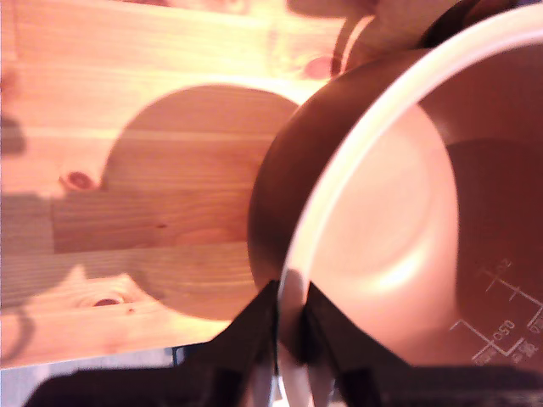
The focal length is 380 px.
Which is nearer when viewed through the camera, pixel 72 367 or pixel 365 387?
pixel 365 387

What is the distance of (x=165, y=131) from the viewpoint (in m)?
0.309

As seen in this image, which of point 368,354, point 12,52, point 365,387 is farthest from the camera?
point 12,52

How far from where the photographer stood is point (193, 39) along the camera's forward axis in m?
0.308

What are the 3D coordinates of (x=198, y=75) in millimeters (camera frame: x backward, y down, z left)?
(-312, -103, 62)

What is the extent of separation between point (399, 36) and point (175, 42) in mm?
206

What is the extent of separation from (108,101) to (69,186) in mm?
71

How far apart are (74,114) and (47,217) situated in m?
0.080

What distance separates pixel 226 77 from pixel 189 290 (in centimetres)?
18.2

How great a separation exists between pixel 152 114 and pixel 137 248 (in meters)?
0.108

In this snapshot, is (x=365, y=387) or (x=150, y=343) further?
(x=150, y=343)

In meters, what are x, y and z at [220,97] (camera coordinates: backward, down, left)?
(-0.320, -0.088, 0.045)

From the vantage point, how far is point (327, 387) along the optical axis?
8.7 cm

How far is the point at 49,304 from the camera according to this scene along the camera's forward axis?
29.5cm

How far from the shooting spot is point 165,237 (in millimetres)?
318

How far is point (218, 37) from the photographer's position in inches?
12.35

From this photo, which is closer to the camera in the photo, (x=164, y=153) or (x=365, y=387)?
(x=365, y=387)

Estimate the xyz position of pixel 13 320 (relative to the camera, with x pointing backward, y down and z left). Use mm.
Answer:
(-289, 89, 195)

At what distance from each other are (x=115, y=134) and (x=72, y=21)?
0.085 metres

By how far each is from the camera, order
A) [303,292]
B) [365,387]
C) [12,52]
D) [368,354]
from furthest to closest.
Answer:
[12,52]
[303,292]
[368,354]
[365,387]

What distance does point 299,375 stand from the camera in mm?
113

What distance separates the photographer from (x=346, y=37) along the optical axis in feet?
1.137

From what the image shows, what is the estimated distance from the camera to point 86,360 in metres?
0.307
